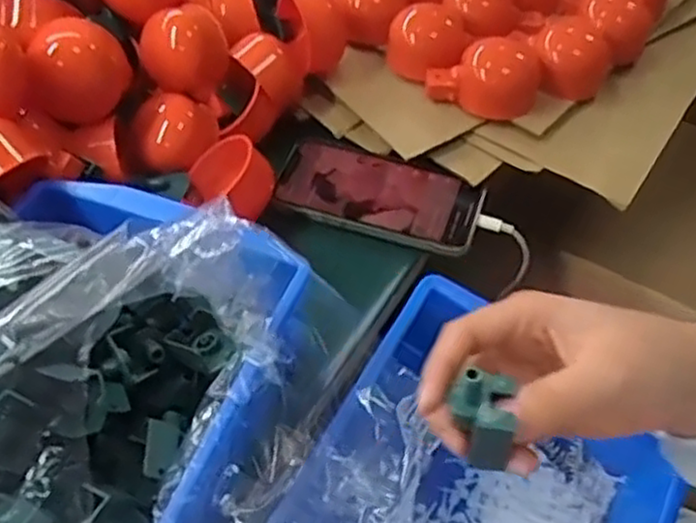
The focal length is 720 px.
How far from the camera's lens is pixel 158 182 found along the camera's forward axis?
499 millimetres

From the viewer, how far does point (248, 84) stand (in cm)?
53.1

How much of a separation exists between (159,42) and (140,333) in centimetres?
24.3

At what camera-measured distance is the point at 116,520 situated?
0.303 metres

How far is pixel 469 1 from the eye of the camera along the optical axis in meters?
0.575

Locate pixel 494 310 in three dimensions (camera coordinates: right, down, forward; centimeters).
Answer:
(6.3, 2.1, 30.8)

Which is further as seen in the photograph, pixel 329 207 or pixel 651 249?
pixel 651 249

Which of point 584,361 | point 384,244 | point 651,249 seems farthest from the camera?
point 651,249

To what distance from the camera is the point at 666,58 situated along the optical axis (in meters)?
0.602

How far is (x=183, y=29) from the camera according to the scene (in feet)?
1.682

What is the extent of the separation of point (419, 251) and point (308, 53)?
17.6 cm

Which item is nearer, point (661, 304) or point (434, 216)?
point (434, 216)

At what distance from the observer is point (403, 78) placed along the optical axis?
55.6 cm

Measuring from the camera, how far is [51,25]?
1.542ft

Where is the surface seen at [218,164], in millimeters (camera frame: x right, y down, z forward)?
(-89, -67, 497)

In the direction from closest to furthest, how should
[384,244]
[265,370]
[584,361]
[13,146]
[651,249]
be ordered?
1. [584,361]
2. [265,370]
3. [13,146]
4. [384,244]
5. [651,249]

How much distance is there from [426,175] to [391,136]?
0.127 feet

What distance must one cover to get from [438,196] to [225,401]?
0.804ft

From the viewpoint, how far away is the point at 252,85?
0.526 m

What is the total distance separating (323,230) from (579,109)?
0.726ft

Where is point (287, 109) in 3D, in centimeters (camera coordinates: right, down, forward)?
(-4.7, -11.8, 55.8)

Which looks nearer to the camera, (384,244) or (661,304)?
(384,244)

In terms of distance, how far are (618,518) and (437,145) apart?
0.924ft
